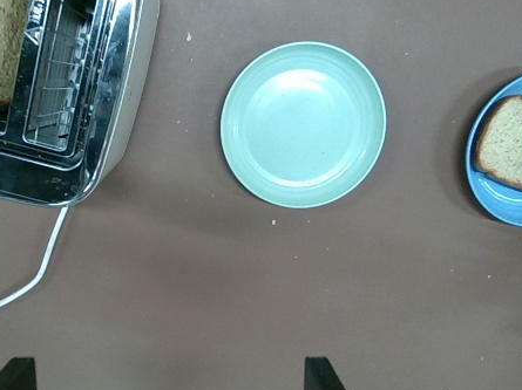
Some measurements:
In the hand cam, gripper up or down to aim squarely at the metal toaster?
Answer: up
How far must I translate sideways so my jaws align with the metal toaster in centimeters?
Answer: left 12.6cm
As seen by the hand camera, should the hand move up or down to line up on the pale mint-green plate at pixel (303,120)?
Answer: up
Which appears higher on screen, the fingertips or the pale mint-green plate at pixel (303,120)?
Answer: the pale mint-green plate at pixel (303,120)
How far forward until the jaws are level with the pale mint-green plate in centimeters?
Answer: 41.0cm
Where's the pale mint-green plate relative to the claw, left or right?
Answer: right
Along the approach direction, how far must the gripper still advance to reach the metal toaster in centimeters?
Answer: 22.9cm
